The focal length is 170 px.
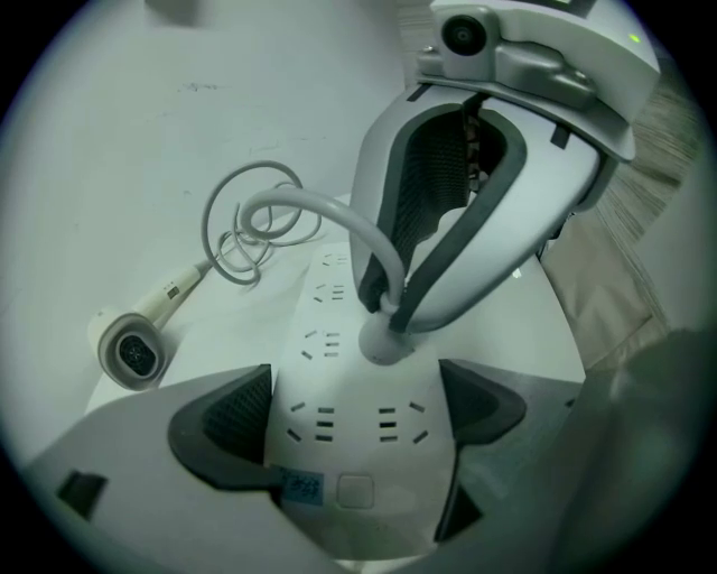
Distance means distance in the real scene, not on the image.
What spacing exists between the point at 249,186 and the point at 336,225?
0.715 feet

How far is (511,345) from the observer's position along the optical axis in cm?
10.3

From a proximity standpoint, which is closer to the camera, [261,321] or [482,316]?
[482,316]

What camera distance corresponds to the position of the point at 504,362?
0.313 feet

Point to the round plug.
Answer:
(381, 343)

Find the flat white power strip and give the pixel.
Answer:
(347,455)

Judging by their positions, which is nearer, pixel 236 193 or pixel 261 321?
pixel 261 321

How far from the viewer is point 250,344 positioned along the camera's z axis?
0.425 feet

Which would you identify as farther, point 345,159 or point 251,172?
point 345,159

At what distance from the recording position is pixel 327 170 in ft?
1.74

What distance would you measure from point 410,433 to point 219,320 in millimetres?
199

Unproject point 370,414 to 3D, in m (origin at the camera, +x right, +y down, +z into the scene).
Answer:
(0.006, 0.064, 0.072)

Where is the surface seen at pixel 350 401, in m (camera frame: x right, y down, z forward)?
(-0.004, 0.060, 0.076)

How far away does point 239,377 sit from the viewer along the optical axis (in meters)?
0.07

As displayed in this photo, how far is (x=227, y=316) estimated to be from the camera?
6.08 inches

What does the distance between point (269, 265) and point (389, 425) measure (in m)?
0.23

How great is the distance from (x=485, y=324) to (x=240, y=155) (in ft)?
1.56

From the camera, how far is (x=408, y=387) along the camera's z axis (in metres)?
0.08

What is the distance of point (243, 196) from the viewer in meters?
0.29
